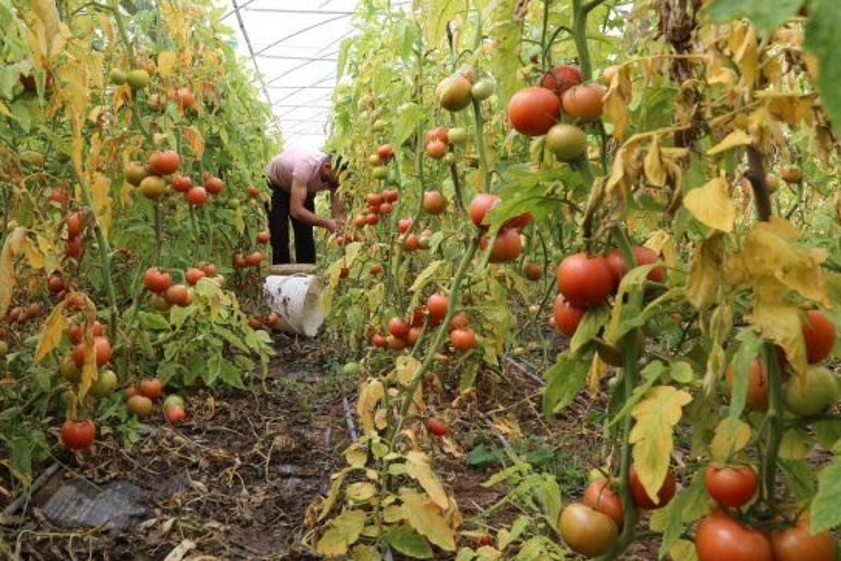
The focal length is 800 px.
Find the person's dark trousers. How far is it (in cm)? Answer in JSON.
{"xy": [296, 227], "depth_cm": 468.0}
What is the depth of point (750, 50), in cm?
81.0
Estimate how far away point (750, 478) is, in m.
0.806
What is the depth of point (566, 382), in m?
1.019
